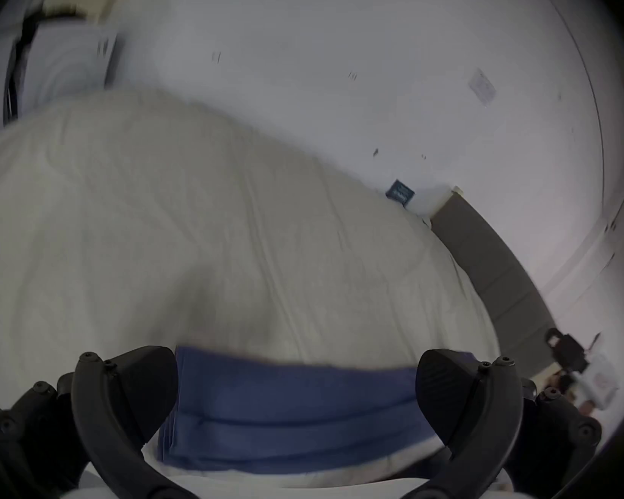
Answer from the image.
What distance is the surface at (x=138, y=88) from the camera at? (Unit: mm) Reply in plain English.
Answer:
The z-distance from the camera to the surface at (x=138, y=88) is 567 millimetres.
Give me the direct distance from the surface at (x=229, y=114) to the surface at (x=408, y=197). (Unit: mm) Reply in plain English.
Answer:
The distance separating the surface at (x=229, y=114) and the surface at (x=408, y=197) is roughly 1168 millimetres.
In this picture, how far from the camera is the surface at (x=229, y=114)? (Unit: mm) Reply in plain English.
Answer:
The surface at (x=229, y=114) lies at roughly 897 millimetres from the camera.
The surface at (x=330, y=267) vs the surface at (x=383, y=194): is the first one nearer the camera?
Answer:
Yes
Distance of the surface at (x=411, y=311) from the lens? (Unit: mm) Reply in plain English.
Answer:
Looking through the camera, the surface at (x=411, y=311) is about 503 millimetres away.
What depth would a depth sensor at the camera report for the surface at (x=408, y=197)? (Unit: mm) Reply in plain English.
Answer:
In camera coordinates, the surface at (x=408, y=197) has a depth of 1295 millimetres.
